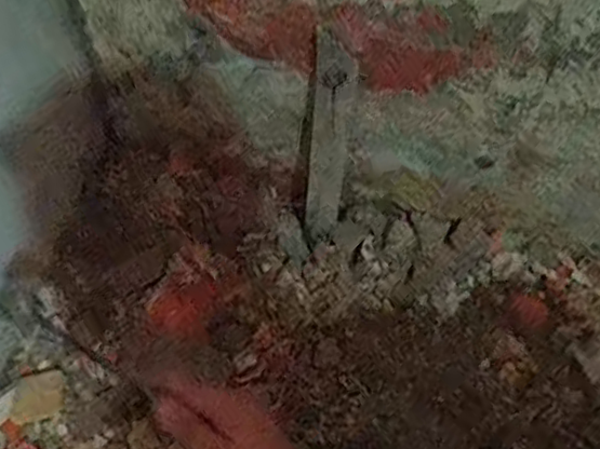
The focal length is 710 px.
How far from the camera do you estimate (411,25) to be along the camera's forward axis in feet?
2.201

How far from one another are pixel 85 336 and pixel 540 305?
566 millimetres

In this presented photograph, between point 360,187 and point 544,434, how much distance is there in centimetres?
37.4

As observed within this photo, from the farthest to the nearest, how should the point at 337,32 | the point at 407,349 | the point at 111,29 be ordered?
the point at 407,349 → the point at 111,29 → the point at 337,32

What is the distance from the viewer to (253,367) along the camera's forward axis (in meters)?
0.837

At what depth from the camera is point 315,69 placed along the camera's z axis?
75.1 cm

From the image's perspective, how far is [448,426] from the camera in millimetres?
839

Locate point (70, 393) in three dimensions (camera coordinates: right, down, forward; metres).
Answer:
(-0.271, 0.200, 0.841)

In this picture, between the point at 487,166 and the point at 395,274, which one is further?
the point at 395,274

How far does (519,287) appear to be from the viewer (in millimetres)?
885

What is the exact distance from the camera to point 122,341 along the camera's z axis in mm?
877

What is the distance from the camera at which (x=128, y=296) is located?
2.993ft

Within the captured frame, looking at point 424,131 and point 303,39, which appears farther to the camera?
point 424,131

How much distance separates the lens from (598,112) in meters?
0.701

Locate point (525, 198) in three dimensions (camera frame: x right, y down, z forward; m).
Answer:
(0.268, -0.031, 0.836)

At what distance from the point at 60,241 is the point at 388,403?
45.2cm

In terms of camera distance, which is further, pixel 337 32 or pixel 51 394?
pixel 51 394

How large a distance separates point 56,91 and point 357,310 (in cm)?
45.3

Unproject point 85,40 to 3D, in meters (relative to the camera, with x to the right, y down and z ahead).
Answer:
(-0.248, -0.214, 0.824)

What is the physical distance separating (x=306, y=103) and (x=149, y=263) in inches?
12.12

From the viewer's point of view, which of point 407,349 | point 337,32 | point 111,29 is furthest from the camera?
point 407,349

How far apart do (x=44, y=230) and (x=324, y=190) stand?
1.145 ft

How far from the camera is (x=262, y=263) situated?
940 mm
